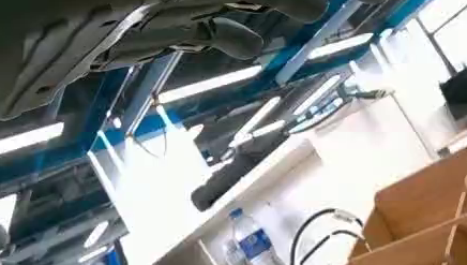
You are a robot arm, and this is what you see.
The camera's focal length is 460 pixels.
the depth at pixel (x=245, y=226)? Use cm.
Approx. 99 cm.
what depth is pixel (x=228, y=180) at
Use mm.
Approx. 831 mm.
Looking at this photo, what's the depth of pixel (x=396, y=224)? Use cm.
Approx. 33 cm.
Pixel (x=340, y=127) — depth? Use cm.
Approx. 62 cm.
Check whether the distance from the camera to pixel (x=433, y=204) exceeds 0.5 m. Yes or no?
No.
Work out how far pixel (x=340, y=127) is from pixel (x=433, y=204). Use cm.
Approx. 33 cm.
